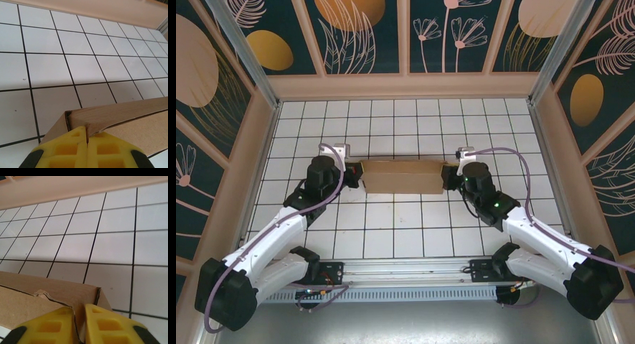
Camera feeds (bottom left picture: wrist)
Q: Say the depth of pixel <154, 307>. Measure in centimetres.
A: Around 24.0 centimetres.
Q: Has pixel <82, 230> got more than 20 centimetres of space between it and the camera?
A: Yes.
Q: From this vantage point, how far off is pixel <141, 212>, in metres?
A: Around 0.384 metres.
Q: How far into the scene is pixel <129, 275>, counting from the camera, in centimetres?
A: Around 28.7 centimetres.
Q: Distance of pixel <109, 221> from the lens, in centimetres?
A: Around 39.8 centimetres.
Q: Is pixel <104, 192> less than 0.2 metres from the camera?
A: No.
